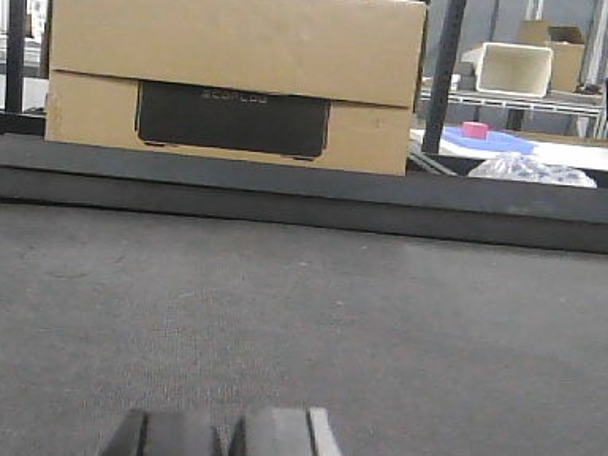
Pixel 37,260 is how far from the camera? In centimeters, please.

72.2 centimeters

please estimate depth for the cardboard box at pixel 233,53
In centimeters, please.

93.0 centimeters

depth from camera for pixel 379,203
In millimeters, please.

980 millimeters

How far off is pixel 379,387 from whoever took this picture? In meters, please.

0.558 meters

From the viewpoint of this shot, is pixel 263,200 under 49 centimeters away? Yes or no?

no

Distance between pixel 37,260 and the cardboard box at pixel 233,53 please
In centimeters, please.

35.9 centimeters

